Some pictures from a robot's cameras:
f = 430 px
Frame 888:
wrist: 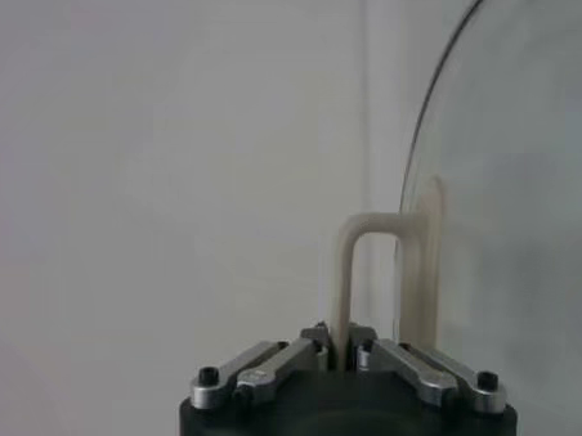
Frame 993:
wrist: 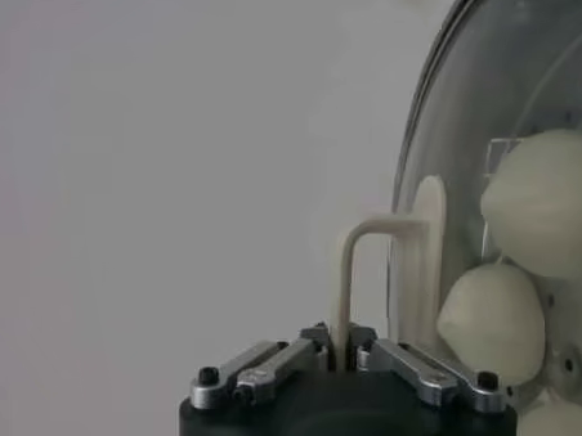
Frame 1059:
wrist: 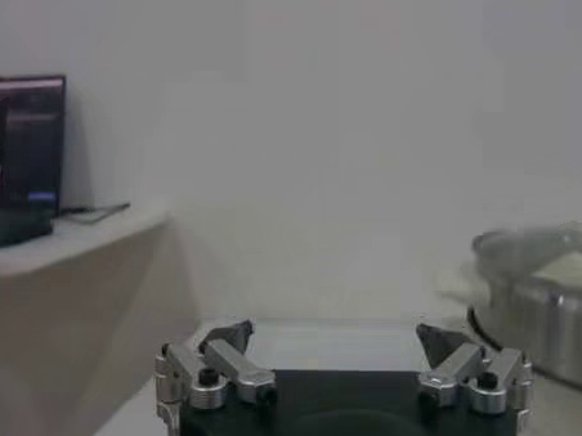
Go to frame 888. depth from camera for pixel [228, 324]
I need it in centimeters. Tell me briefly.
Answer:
Close to 57.7 centimetres.
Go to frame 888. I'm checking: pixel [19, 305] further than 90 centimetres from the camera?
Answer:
No.
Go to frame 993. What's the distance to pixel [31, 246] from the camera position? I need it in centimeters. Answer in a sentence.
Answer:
Its depth is about 52.3 centimetres.
